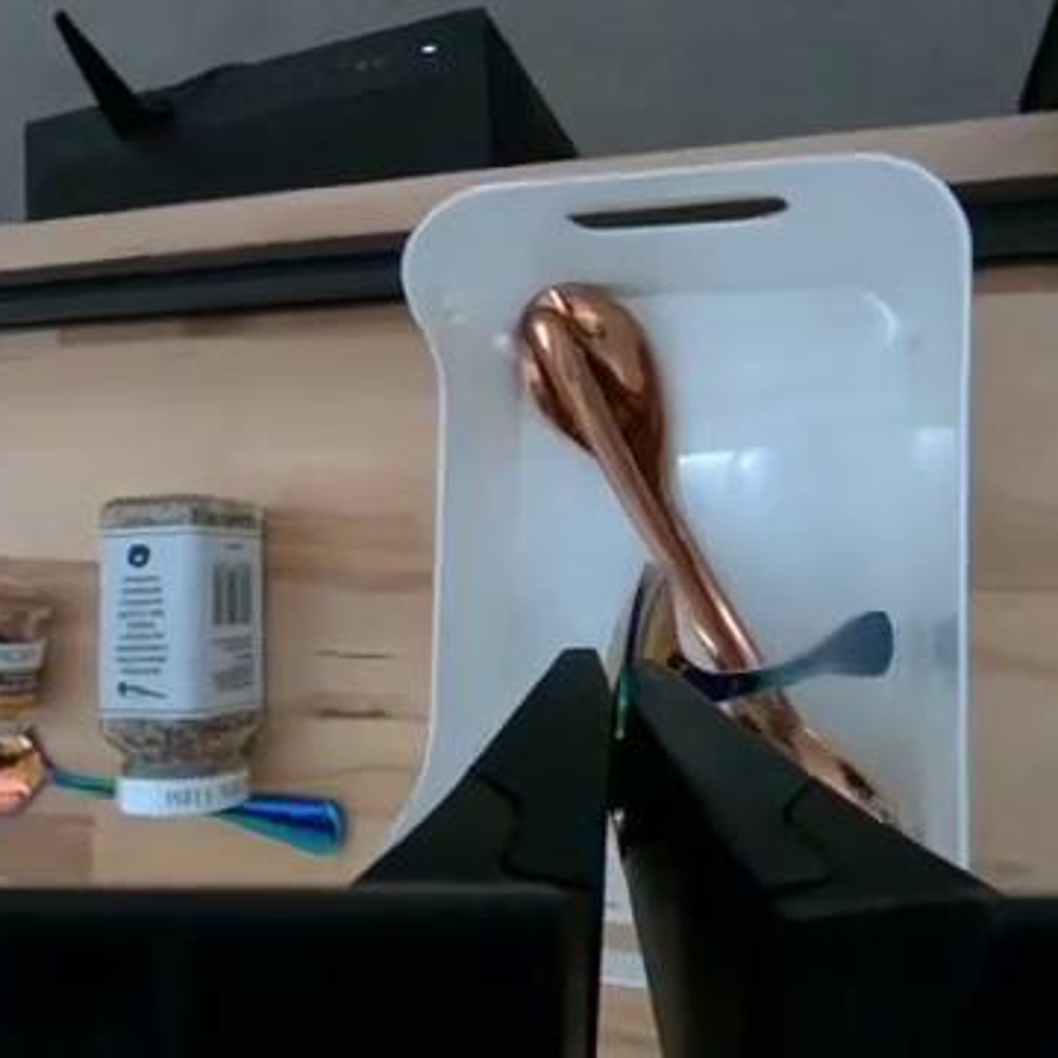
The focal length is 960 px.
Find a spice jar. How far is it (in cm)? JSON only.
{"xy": [183, 542], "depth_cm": 31.9}
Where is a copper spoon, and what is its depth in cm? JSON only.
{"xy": [589, 365], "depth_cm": 29.8}
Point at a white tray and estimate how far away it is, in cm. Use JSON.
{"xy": [803, 304], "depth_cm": 29.3}
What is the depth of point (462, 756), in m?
0.29
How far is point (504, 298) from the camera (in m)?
0.28
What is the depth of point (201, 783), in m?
0.32
